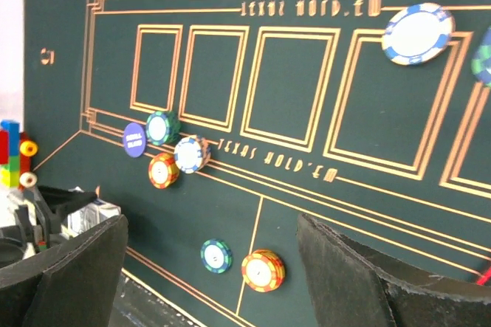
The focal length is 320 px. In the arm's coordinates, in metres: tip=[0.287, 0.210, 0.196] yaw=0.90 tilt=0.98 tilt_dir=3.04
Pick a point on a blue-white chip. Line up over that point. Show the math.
Blue-white chip: at (421, 27)
Where the gripper would land: (334, 204)
Error right in the picture ≈ 0.068 m
Error up in the picture ≈ 0.130 m
Picture right, in the arm's axes = (cos(yaw), sin(yaw)) = (cos(0.90), sin(0.90)) = (0.622, 0.783)
Picture up, in the arm's axes = (-sin(yaw), cos(yaw)) = (-0.783, 0.622)
Move = error right × picture right + error up × picture up = 0.068 × (0.622, 0.783) + 0.130 × (-0.783, 0.622) = (-0.059, 0.134) m
Goal = tip + move = (0.287, 0.210) + (-0.059, 0.134) = (0.228, 0.344) m
Distance to move = √((-0.059)² + 0.134²) = 0.146 m
Lined up before the move (within 0.02 m)? 0.146 ≥ 0.02, so no
